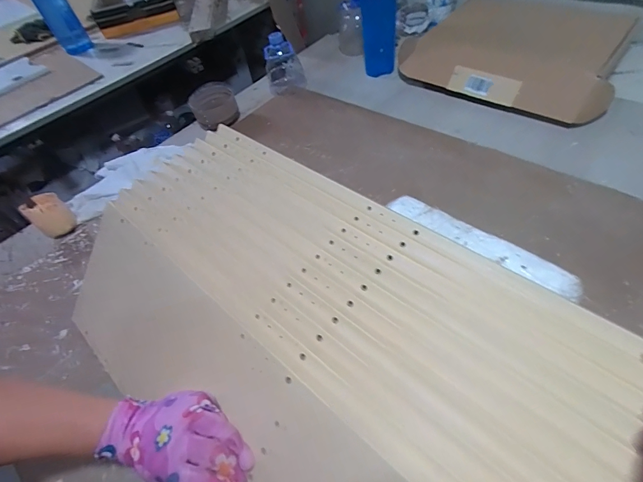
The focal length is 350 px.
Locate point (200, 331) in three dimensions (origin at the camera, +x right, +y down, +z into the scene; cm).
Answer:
(-13.3, 10.0, 39.0)

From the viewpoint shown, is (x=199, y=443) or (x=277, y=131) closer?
(x=199, y=443)

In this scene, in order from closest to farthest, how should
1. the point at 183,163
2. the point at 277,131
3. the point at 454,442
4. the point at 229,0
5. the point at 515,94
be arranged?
the point at 454,442
the point at 183,163
the point at 515,94
the point at 277,131
the point at 229,0

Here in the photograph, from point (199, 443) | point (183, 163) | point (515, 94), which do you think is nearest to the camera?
point (199, 443)

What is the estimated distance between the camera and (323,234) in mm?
400

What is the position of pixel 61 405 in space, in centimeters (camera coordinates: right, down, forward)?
(-26.1, 16.6, 35.5)

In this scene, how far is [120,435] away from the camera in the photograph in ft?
1.152

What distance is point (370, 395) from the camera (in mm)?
290

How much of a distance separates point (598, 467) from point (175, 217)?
47.5cm

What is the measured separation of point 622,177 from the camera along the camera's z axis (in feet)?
2.039

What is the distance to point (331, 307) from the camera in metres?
0.344

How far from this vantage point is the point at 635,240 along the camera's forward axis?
49.4cm

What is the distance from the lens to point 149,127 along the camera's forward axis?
5.580ft

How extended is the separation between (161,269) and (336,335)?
23.9 cm

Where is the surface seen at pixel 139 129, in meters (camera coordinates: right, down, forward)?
(-0.875, -0.535, 1.701)

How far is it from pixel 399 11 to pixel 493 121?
20.57 inches

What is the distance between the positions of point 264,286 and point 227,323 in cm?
5.2

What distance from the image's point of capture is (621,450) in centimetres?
24.6

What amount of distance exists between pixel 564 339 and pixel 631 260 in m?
0.293

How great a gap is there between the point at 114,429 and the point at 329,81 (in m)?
0.889

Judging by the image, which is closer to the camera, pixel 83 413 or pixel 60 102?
pixel 83 413

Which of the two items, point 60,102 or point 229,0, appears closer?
point 60,102

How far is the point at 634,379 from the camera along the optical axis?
26.9cm
